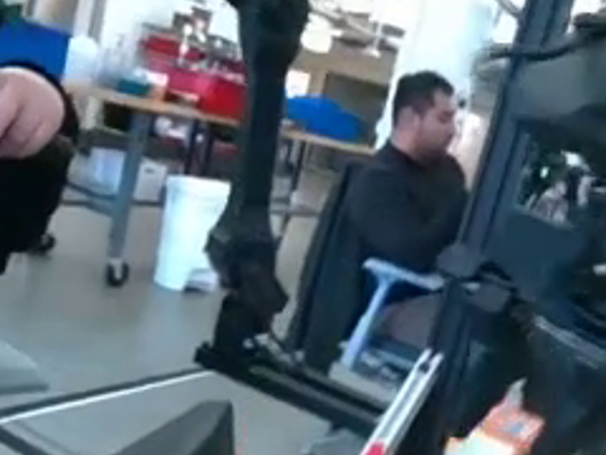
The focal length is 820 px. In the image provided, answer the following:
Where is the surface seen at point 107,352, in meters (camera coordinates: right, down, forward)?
(-0.819, 0.532, 3.501)

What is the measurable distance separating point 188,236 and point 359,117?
142.1cm

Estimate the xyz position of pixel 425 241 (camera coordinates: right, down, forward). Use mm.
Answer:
(359, 42, 2377)

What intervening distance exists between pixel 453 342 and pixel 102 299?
3712 mm

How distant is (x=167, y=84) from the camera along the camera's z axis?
414.0 cm

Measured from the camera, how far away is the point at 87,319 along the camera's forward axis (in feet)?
12.740

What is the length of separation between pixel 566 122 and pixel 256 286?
52.9 centimetres

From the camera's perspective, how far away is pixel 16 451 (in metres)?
2.424

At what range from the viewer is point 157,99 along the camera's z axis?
13.370 feet

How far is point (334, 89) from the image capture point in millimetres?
5293

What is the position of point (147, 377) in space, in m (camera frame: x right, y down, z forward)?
(-0.613, 0.602, 3.286)

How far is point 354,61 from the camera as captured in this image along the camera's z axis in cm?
524.5

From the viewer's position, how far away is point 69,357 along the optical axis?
3322 mm

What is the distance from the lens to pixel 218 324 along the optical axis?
3.006 feet

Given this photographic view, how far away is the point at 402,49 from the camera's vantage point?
511.0 cm
